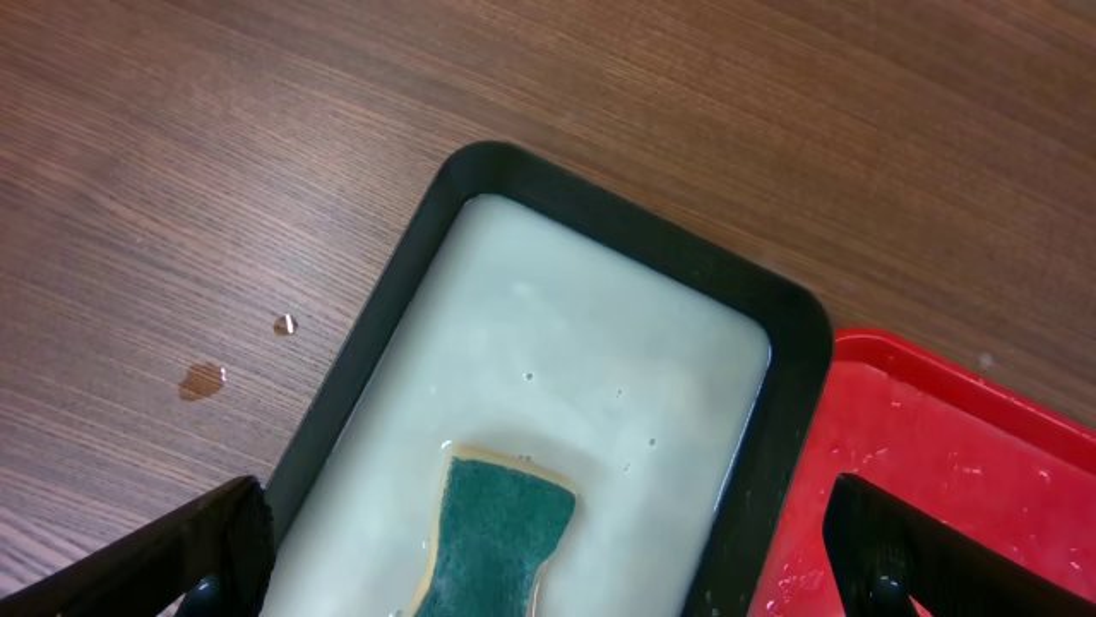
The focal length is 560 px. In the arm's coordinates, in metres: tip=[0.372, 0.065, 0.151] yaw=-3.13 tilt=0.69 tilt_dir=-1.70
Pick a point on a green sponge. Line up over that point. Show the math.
Green sponge: at (507, 503)
Spot straight below the gripper: (504, 463)
Offset right in the picture ~ 0.003 m
Offset up in the picture ~ -0.017 m
Picture right, in the arm's axes = (cos(yaw), sin(yaw)) = (cos(-3.13), sin(-3.13)) = (-1.000, -0.012)
Picture up, in the arm's axes = (-sin(yaw), cos(yaw)) = (0.012, -1.000)
Move = offset right * picture right + offset up * picture up = 0.003 * (-1.000, -0.012) + (-0.017) * (0.012, -1.000) = (-0.003, 0.017) m
Goal = tip + move = (0.372, 0.065) + (-0.003, 0.017) = (0.369, 0.082) m
Length of the move = sqrt((-0.003)**2 + 0.017**2) = 0.017 m
Lined up to begin with (within 0.02 m)? 0.017 < 0.02, so yes
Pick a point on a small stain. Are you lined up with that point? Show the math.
Small stain: at (202, 383)
Spot straight below the gripper: (504, 463)
Offset right in the picture ~ -0.134 m
Offset up in the picture ~ 0.033 m
Picture right, in the arm's axes = (cos(yaw), sin(yaw)) = (cos(-3.13), sin(-3.13)) = (-1.000, -0.012)
Picture up, in the arm's axes = (-sin(yaw), cos(yaw)) = (0.012, -1.000)
Move = offset right * picture right + offset up * picture up = -0.134 * (-1.000, -0.012) + 0.033 * (0.012, -1.000) = (0.134, -0.031) m
Goal = tip + move = (0.372, 0.065) + (0.134, -0.031) = (0.506, 0.034) m
Length of the move = sqrt(0.134**2 + (-0.031)**2) = 0.138 m
Lined up (within 0.02 m)? 0.138 >= 0.02, so no
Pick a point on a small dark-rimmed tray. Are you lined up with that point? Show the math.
Small dark-rimmed tray: at (488, 168)
Spot straight below the gripper: (504, 463)
Offset right in the picture ~ -0.011 m
Offset up in the picture ~ 0.130 m
Picture right, in the arm's axes = (cos(yaw), sin(yaw)) = (cos(-3.13), sin(-3.13)) = (-1.000, -0.012)
Picture up, in the arm's axes = (-sin(yaw), cos(yaw)) = (0.012, -1.000)
Move = offset right * picture right + offset up * picture up = -0.011 * (-1.000, -0.012) + 0.130 * (0.012, -1.000) = (0.013, -0.130) m
Goal = tip + move = (0.372, 0.065) + (0.013, -0.130) = (0.385, -0.065) m
Length of the move = sqrt(0.013**2 + (-0.130)**2) = 0.131 m
Lined up (within 0.02 m)? 0.131 >= 0.02, so no
